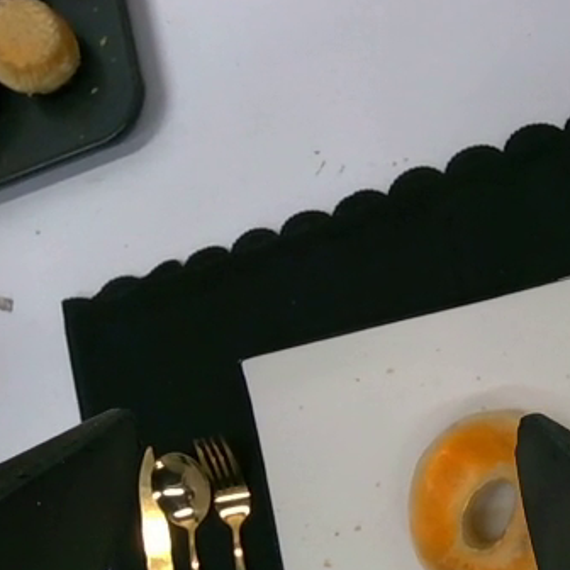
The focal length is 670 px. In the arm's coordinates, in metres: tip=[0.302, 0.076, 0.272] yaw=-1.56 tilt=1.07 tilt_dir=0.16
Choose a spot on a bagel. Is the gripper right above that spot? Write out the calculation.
Bagel: pixel (479, 560)
Where the gripper would land: (446, 448)
Error right in the picture ≈ 0.014 m
Error up in the picture ≈ -0.056 m
Picture right, in the arm's axes = (cos(yaw), sin(yaw)) = (cos(-1.56), sin(-1.56)) = (0.011, -1.000)
Picture up, in the arm's axes = (-sin(yaw), cos(yaw)) = (1.000, 0.011)
Move = error right · picture right + error up · picture up = 0.014 · (0.011, -1.000) + (-0.056) · (1.000, 0.011) = (-0.056, -0.015) m
Target = tip + move = (0.302, 0.076) + (-0.056, -0.015) = (0.246, 0.061) m
Distance to move = √((-0.056)² + (-0.015)²) = 0.058 m
Lined up (within 0.02 m)? 0.058 ≥ 0.02, so no
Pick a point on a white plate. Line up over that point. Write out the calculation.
White plate: pixel (352, 406)
Where the gripper would land: (446, 448)
Error right in the picture ≈ -0.059 m
Error up in the picture ≈ 0.026 m
Picture right, in the arm's axes = (cos(yaw), sin(yaw)) = (cos(-1.56), sin(-1.56)) = (0.011, -1.000)
Picture up, in the arm's axes = (-sin(yaw), cos(yaw)) = (1.000, 0.011)
Move = error right · picture right + error up · picture up = -0.059 · (0.011, -1.000) + 0.026 · (1.000, 0.011) = (0.025, 0.059) m
Target = tip + move = (0.302, 0.076) + (0.025, 0.059) = (0.327, 0.135) m
Distance to move = √(0.025² + 0.059²) = 0.064 m
Already lined up (within 0.02 m)? 0.064 ≥ 0.02, so no
